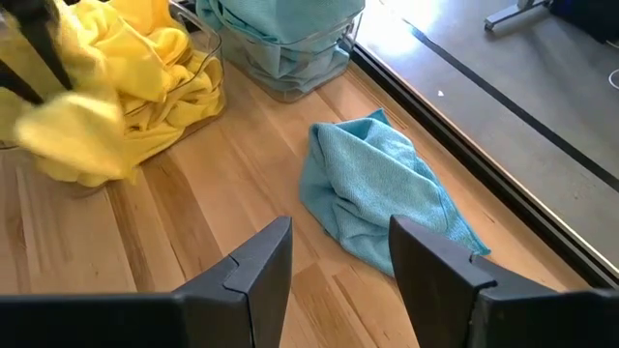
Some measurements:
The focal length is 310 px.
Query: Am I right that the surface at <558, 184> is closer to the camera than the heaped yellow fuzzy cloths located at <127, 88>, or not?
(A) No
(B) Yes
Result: A
